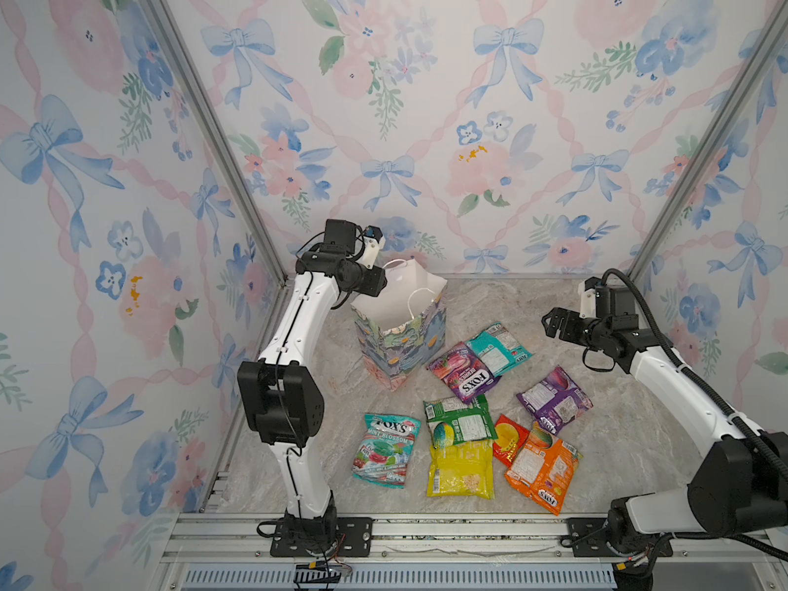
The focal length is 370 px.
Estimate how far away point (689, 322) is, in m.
1.00
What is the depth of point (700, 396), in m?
0.50
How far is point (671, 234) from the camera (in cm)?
108.6
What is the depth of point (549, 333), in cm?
79.3
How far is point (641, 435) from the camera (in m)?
0.90
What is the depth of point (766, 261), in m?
0.77
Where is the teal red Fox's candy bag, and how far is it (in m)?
(387, 445), 0.845 m
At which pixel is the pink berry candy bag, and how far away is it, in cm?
(459, 369), 97.7 cm
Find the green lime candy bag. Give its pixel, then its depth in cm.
(451, 421), 87.9 cm
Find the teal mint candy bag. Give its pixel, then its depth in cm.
(498, 347), 102.4 cm
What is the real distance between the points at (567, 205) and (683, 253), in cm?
35.1
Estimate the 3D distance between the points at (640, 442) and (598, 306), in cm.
42.3
